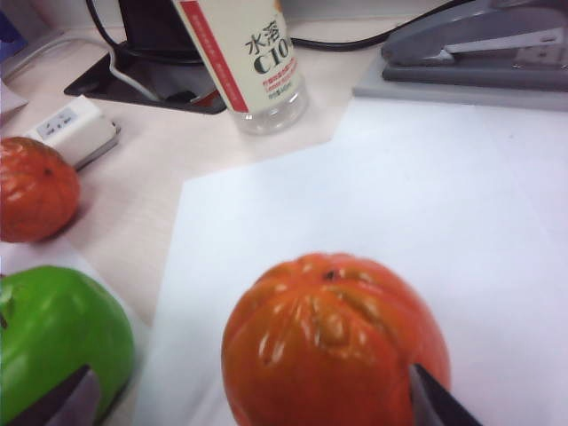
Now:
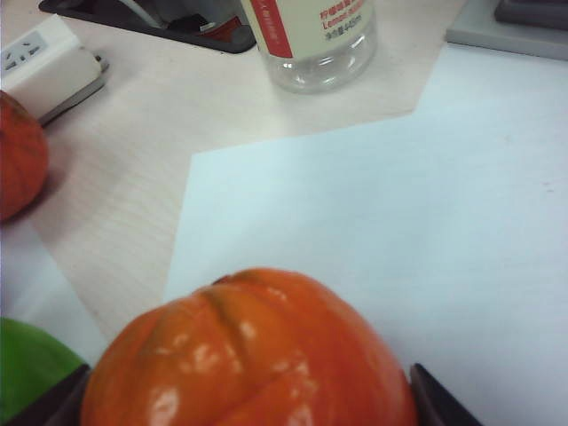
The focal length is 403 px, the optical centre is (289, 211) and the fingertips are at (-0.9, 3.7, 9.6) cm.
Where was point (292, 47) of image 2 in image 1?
[247, 104]
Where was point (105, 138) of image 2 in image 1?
[119, 177]
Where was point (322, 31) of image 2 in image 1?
[266, 93]
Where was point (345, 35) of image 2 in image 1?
[282, 95]
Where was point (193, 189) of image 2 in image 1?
[184, 203]
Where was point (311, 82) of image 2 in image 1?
[266, 127]
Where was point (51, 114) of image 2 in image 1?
[79, 164]
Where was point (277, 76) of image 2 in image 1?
[242, 126]
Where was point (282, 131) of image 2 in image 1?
[247, 161]
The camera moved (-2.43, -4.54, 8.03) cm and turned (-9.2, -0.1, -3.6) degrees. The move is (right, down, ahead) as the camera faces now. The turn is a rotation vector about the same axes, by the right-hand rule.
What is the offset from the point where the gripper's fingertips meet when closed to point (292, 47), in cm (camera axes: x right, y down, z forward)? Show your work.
Same point in image 1: (247, 104)
Lens distortion: small
With the camera's turn undone = (247, 104) rotated by (9.2, 0.1, 3.6) degrees = (255, 28)
Parallax in x = 255 - 292 = -37 px
Pixels from centre = 255 - 289 = -34 px
Depth = (focal length * move right - pixels from centre * move ahead) / parallax = (403 * (-2.43) - (-34) * 8.03) / (-37) = (-979.29 - (-273.02)) / (-37) = -706.27 / (-37) = 19.1 cm
Right of the camera = (x - centre x) * depth / focal length = (292 - 289) * 19.1 / 403 = 0.1 cm
Down from the camera = (y - centre y) * depth / focal length = (47 - 211) * 19.1 / 403 = -7.8 cm
Offset = (right, down, depth) - fingertips = (0.1, -7.8, 19.1) - (-0.9, 3.7, 9.6) = (1.0, -11.5, 9.5) cm
Between the fingers? no
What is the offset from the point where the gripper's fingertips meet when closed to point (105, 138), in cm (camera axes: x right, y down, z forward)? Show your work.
Same point in image 1: (119, 177)
Lens distortion: small
With the camera's turn undone = (119, 177) rotated by (9.2, 0.1, 3.6) degrees = (119, 99)
Parallax in y = 99 - 138 = -39 px
Pixels from centre = 99 - 211 = -112 px
Depth = (focal length * move down - pixels from centre * move ahead) / parallax = (403 * (-4.54) - (-112) * 8.03) / (-39) = (-1829.62 - (-899.36)) / (-39) = -930.26 / (-39) = 23.9 cm
Right of the camera = (x - centre x) * depth / focal length = (105 - 289) * 23.9 / 403 = -10.9 cm
Down from the camera = (y - centre y) * depth / focal length = (138 - 211) * 23.9 / 403 = -4.3 cm
Offset = (right, down, depth) - fingertips = (-10.9, -4.3, 23.9) - (-0.9, 3.7, 9.6) = (-10.0, -8.0, 14.3) cm
Between the fingers? no
